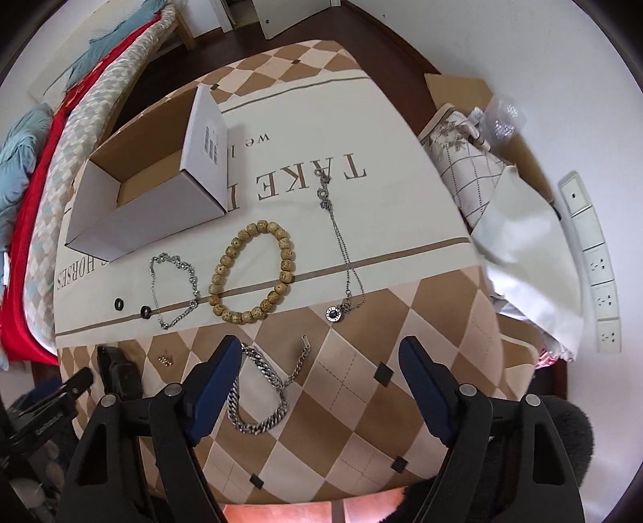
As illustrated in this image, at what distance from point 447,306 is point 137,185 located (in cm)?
35.7

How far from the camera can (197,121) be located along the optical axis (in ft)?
0.508

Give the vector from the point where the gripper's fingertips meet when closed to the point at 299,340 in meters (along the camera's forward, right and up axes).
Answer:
(0.048, -0.016, -0.013)

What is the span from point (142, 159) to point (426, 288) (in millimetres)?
339

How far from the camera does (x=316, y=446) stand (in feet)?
0.517

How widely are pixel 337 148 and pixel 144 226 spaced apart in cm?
19.1

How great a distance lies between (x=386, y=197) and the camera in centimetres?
19.2

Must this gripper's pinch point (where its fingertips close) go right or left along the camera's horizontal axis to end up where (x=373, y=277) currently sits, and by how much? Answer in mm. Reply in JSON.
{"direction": "right", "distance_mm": 38}

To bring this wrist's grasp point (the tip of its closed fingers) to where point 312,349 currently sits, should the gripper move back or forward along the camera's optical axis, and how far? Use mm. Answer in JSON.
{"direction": "forward", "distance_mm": 45}

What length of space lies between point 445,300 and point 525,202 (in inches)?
19.26

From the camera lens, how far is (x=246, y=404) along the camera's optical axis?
17.1cm

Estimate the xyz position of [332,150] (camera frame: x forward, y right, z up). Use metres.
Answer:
(0.208, 0.011, 0.113)

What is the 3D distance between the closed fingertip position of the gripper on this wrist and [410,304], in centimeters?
8.0

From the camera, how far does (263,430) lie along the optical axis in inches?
6.42

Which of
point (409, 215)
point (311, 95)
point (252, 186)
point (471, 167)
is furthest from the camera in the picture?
point (471, 167)

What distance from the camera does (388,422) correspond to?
0.156 m

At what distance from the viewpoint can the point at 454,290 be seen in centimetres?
17.1

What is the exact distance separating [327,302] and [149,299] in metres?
0.172

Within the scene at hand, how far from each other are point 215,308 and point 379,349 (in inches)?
5.05

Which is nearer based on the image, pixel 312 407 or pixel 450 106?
pixel 312 407

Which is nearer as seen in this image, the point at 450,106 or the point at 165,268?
the point at 165,268

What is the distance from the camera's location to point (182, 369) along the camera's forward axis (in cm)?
18.1

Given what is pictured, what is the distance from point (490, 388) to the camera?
149 millimetres

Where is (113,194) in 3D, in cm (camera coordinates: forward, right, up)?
(22.5, -26.8, 10.2)

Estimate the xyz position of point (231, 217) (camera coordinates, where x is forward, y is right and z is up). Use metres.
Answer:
(0.204, -0.078, 0.049)

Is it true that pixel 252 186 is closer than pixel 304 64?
Yes

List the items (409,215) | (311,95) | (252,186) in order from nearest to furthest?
(409,215) → (252,186) → (311,95)
